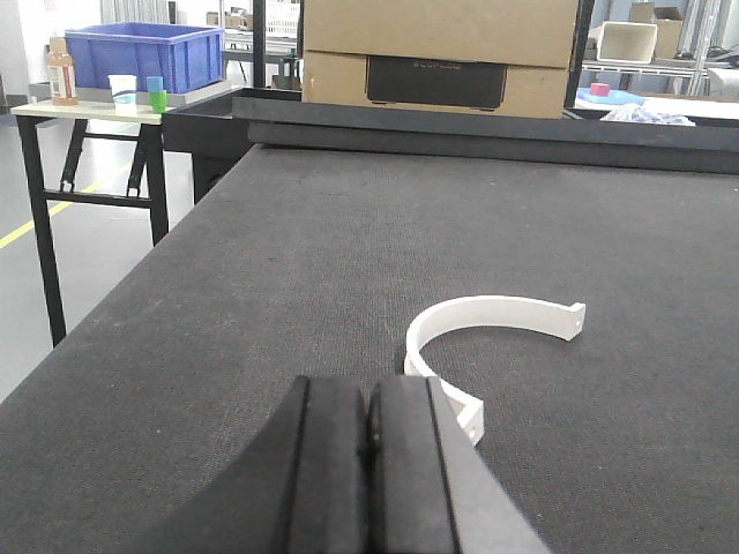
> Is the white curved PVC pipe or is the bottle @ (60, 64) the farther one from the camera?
the bottle
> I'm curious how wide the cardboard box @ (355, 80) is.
8.1 cm
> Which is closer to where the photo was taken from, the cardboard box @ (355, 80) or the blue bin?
the cardboard box
